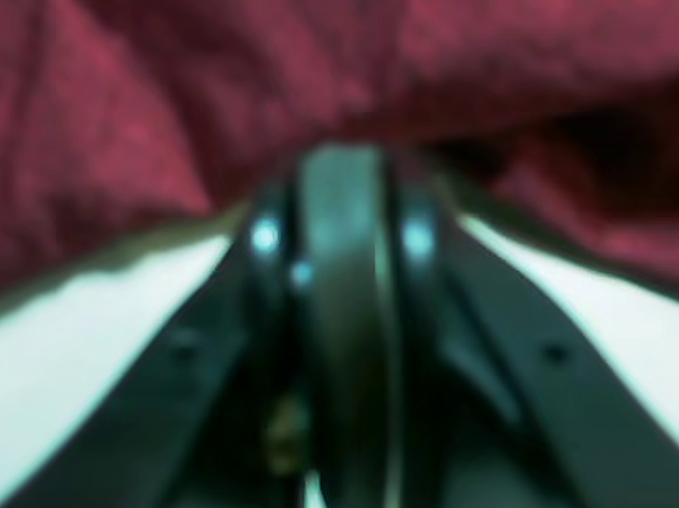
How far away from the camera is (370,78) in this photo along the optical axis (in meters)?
0.153

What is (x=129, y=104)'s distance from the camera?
6.33 inches

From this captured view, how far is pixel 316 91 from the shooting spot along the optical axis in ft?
0.506

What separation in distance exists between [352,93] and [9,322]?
7.0 cm

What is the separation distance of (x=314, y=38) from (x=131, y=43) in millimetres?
33

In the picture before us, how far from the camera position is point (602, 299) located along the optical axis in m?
0.148

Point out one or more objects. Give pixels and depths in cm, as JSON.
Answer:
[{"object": "hem", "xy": [341, 104], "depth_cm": 15.4}]

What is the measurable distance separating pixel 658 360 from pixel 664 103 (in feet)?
0.139

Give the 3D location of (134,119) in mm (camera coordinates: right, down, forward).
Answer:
(-35, -23, 160)

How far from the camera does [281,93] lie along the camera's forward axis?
15.5cm

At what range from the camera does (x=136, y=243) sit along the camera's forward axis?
15.8 cm

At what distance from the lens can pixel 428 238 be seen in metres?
0.096

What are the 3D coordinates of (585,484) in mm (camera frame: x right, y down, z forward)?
(18, 17, 64)

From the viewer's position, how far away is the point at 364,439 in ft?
0.311
